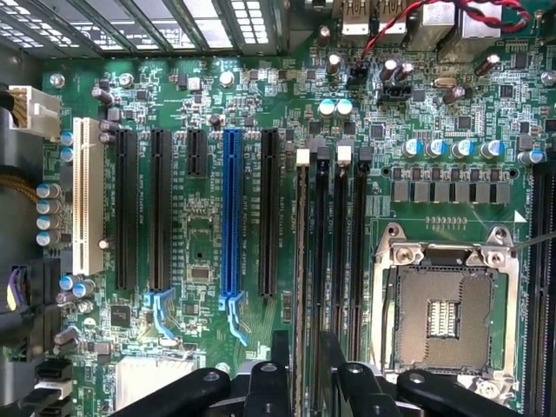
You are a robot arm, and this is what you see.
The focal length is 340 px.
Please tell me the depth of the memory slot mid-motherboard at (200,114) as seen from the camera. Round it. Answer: Roughly 8 in.
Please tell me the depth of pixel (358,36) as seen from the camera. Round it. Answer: Roughly 7 in.
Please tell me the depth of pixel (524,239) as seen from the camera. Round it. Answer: Roughly 7 in.
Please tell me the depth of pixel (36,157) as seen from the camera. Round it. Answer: Roughly 8 in.
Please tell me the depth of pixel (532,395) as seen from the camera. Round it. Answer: Roughly 7 in.
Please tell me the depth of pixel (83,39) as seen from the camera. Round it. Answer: Roughly 7 in.
